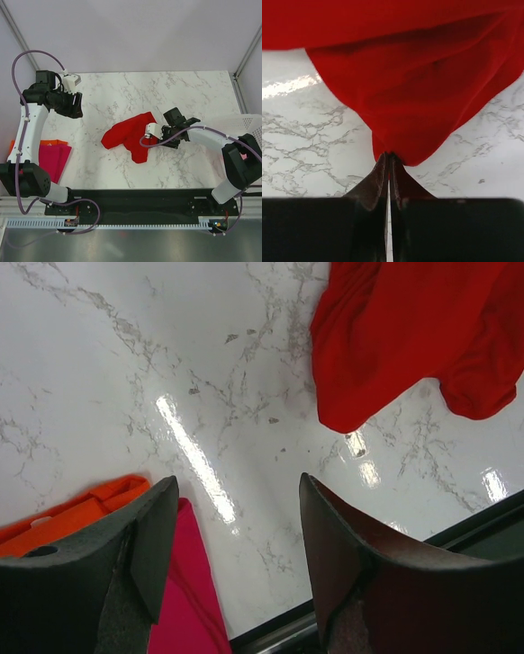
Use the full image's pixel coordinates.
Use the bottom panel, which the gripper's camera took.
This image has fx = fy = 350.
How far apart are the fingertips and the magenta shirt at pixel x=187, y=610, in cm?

24.2 cm

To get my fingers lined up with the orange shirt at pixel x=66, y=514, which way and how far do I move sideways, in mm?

168 mm to the left

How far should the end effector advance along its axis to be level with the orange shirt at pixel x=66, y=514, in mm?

80 mm

